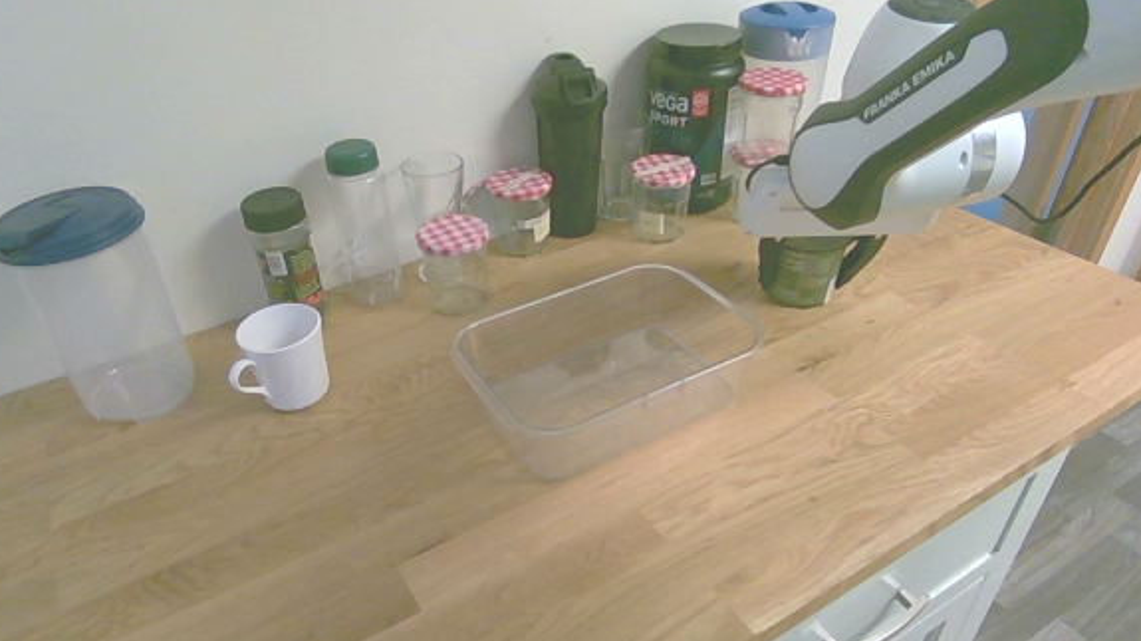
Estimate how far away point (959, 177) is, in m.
0.592
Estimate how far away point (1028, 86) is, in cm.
44.8
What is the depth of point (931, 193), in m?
0.596
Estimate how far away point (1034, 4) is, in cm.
43.0
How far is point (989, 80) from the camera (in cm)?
46.0
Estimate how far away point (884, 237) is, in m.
0.825
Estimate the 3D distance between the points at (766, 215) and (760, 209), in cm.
1.2
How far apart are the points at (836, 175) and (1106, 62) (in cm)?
18.3
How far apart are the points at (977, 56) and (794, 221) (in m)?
0.331
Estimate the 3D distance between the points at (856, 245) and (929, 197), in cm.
25.9
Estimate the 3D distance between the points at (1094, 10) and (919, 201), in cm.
19.7
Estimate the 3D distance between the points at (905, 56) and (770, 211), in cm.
19.4
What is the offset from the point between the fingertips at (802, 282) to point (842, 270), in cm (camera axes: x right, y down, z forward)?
4.1, -1.3, -1.2
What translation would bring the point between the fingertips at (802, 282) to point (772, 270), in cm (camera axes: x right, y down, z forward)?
-4.6, -1.0, -3.4
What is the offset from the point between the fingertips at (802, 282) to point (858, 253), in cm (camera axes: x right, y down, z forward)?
4.1, -2.8, -5.2
